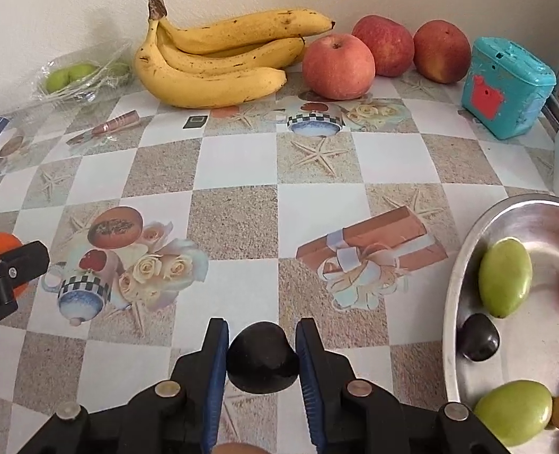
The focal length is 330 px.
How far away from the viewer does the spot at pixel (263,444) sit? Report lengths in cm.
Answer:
14.6
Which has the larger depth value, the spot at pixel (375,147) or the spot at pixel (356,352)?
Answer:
spot at pixel (375,147)
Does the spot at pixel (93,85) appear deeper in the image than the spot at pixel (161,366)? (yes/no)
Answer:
Yes
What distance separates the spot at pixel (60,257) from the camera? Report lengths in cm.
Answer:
22.2
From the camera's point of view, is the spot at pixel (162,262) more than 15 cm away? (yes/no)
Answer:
Yes
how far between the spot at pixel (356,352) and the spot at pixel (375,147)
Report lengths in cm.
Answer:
16.9
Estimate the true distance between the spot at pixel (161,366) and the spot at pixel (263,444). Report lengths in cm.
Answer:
7.6
